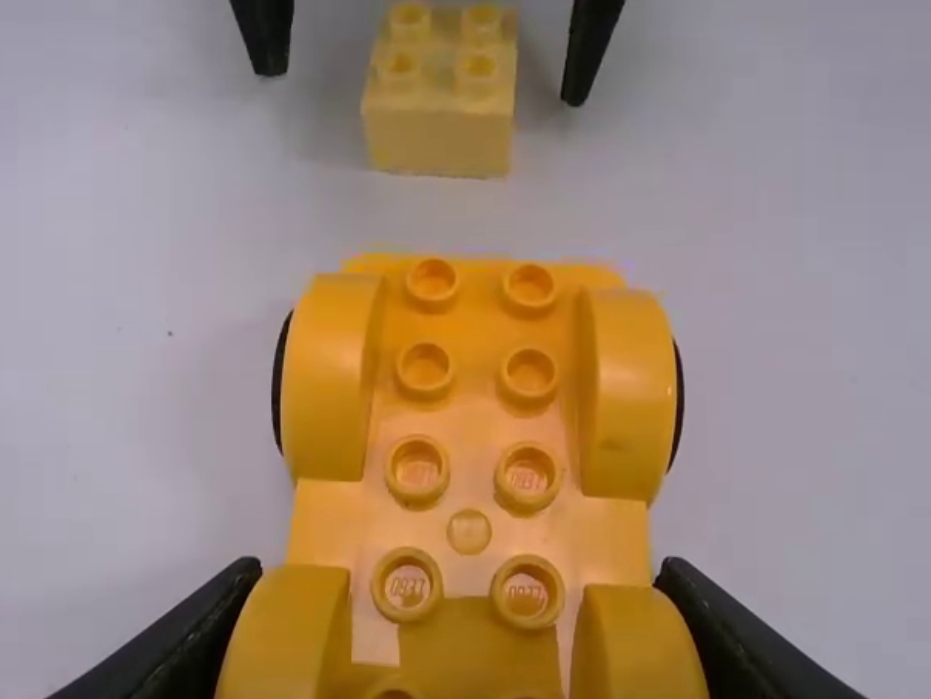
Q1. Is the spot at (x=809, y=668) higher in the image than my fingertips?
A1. No.

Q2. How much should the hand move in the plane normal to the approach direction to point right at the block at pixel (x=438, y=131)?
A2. Move the gripper 3 mm left and 63 mm up.

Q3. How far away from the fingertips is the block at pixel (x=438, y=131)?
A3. Something like 93 mm.

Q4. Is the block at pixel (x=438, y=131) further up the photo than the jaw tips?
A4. Yes.

